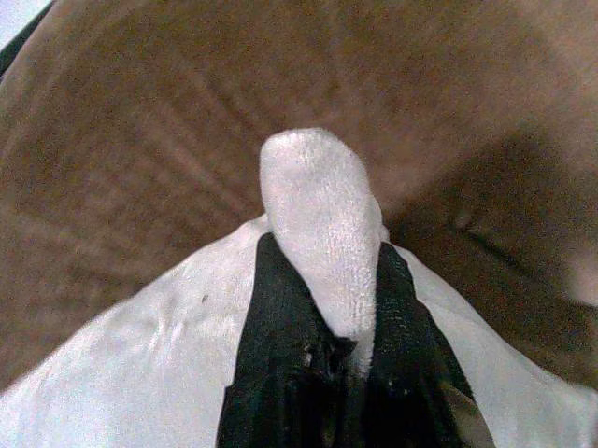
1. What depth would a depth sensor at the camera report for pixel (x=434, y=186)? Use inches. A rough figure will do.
14
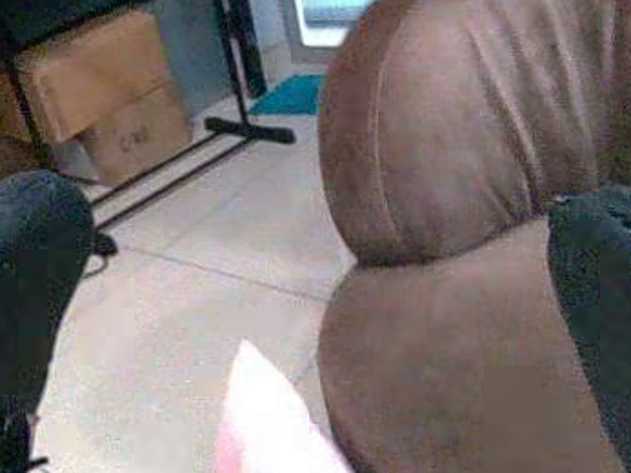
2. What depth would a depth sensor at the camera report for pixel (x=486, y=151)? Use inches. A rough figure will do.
34
